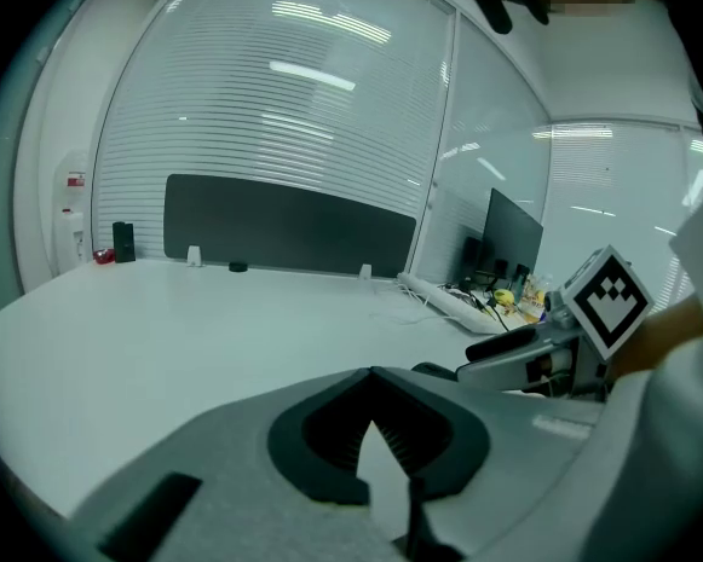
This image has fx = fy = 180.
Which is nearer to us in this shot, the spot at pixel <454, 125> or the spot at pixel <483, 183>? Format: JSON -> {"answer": "spot at pixel <454, 125>"}
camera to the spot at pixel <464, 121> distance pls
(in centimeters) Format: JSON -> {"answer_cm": 55.1}
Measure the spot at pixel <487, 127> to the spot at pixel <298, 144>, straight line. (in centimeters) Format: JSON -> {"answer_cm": 89.8}
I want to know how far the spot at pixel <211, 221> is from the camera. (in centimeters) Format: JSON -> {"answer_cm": 41.7}
